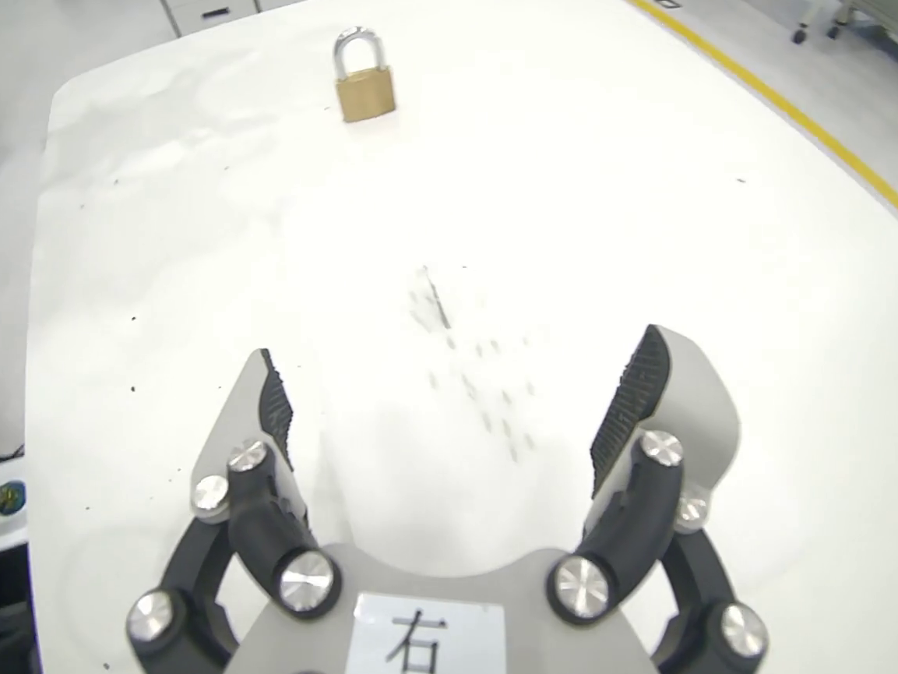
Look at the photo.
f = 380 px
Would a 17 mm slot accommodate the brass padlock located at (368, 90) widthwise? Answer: no
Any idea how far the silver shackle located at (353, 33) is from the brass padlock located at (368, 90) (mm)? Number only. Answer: 38
